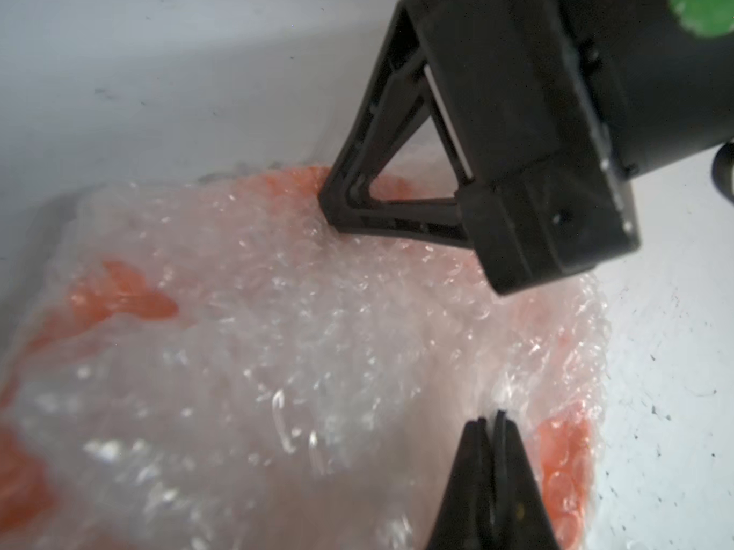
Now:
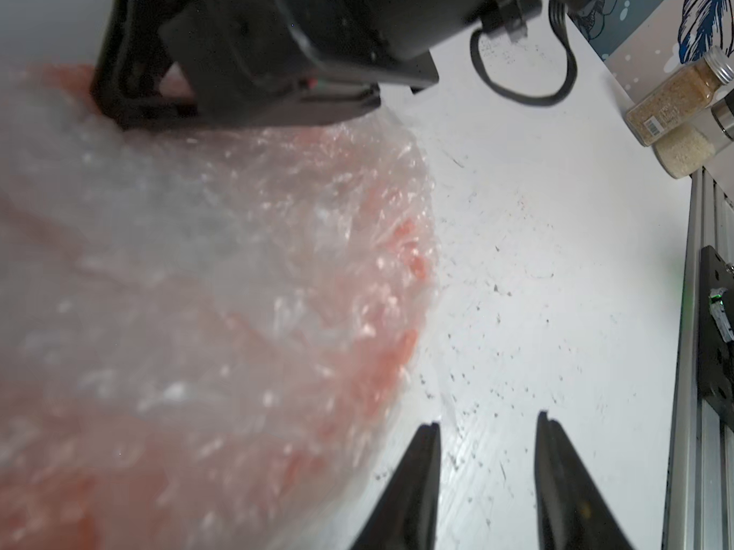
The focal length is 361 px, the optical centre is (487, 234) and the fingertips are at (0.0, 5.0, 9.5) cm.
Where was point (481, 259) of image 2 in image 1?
[636, 371]
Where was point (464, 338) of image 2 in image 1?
[622, 478]
